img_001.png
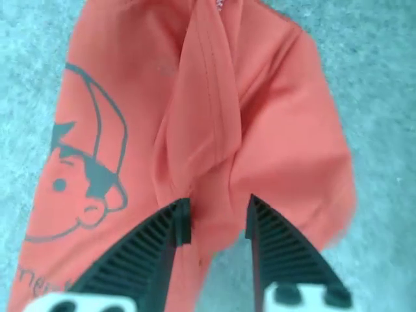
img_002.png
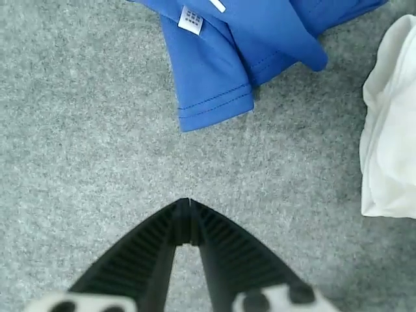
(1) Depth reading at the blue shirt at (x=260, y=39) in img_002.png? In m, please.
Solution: Around 0.178 m
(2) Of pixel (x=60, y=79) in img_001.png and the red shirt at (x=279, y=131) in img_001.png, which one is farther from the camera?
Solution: Pixel (x=60, y=79) in img_001.png
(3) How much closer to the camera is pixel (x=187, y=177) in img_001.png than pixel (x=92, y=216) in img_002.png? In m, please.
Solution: 0.074 m
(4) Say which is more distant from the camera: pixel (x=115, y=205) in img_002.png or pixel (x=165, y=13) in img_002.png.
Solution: Pixel (x=115, y=205) in img_002.png
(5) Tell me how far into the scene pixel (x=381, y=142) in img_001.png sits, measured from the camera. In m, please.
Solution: Around 0.193 m
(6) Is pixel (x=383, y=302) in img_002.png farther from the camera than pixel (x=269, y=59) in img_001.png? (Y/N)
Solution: Y
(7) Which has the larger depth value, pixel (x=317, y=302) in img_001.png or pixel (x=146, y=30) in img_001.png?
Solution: Pixel (x=146, y=30) in img_001.png
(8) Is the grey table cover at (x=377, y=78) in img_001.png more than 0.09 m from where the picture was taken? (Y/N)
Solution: Y
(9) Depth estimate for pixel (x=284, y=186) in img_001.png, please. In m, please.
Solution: Around 0.177 m
